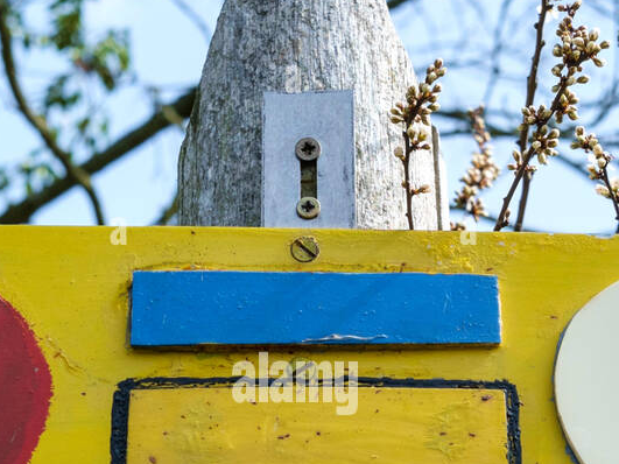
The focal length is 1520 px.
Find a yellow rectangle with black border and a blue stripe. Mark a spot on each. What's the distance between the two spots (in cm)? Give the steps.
Yellow rectangle with black border: at (315, 435), depth ≈ 52.2 cm
Blue stripe: at (314, 310), depth ≈ 53.4 cm
Offset across the image ≈ 4.4 cm
Depth offset = 53.4 − 52.2 = 1.2 cm
Total distance = √(offset across the image² + depth offset²) = √(4.4² + 1.2²) = 4.6 cm
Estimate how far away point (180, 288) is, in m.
0.537
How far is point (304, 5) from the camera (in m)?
0.614
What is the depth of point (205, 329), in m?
0.532
